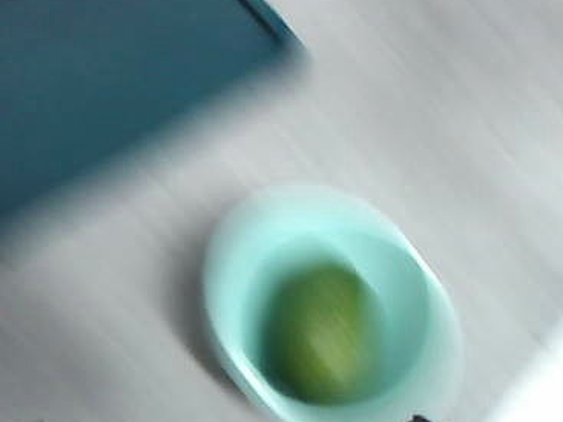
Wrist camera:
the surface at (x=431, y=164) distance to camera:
48 cm.
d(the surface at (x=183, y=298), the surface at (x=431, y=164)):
20 cm.
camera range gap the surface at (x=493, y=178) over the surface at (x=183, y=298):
12 cm.
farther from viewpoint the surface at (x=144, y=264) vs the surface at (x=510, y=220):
The surface at (x=510, y=220).
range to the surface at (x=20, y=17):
41 cm.
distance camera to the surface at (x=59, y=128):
39 cm.
